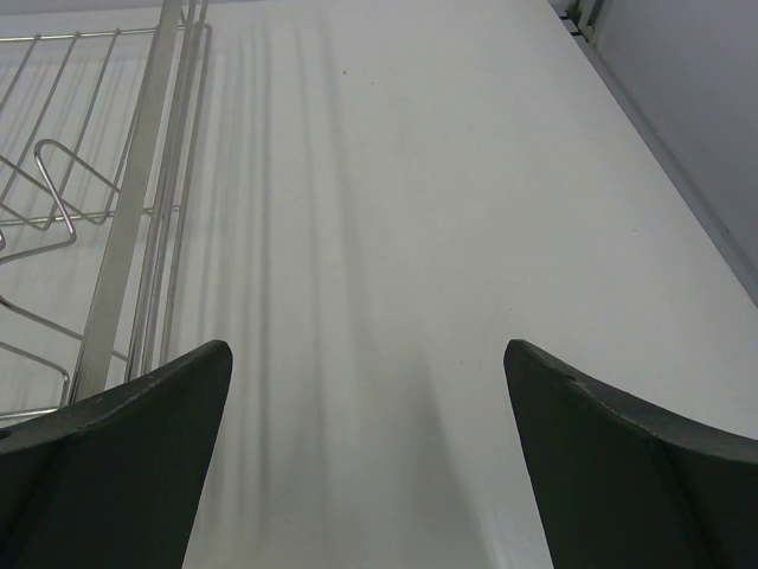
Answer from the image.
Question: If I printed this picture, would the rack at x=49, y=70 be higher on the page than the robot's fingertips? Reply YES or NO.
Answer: YES

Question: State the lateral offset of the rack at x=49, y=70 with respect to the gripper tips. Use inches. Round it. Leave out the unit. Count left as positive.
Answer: 10

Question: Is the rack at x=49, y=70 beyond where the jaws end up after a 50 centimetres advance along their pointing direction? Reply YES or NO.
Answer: NO

